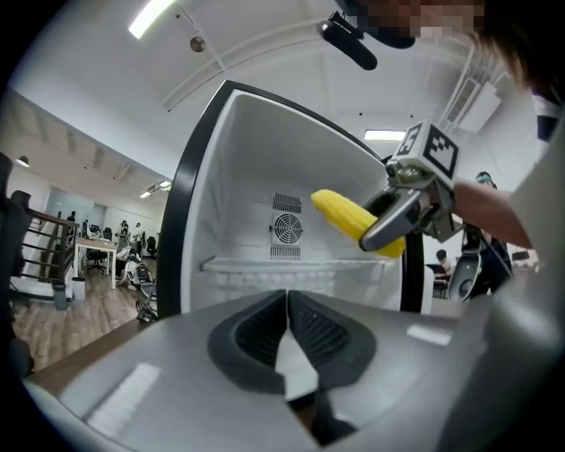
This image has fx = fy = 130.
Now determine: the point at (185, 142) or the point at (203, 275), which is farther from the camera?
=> the point at (185, 142)
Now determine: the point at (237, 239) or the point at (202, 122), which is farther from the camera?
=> the point at (237, 239)
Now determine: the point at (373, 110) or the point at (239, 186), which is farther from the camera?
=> the point at (373, 110)
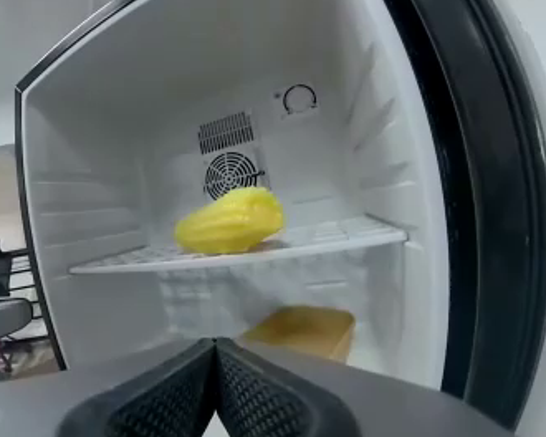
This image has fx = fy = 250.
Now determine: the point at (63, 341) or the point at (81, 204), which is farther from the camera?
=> the point at (81, 204)
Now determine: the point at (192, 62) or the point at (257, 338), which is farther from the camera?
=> the point at (257, 338)
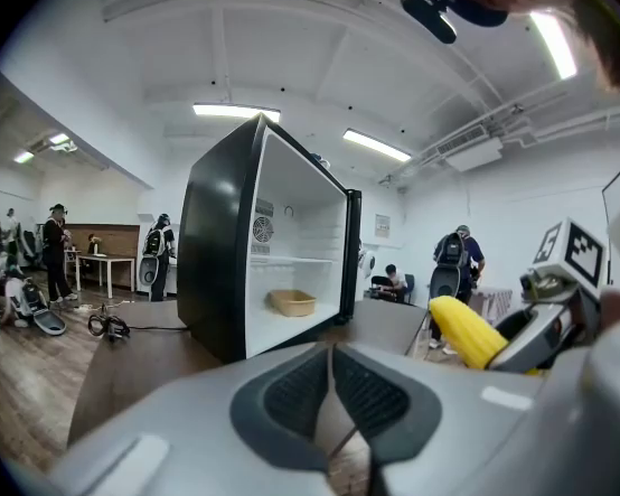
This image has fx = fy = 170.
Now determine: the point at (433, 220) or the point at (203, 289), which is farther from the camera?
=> the point at (433, 220)
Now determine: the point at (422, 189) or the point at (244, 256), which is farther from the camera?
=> the point at (422, 189)
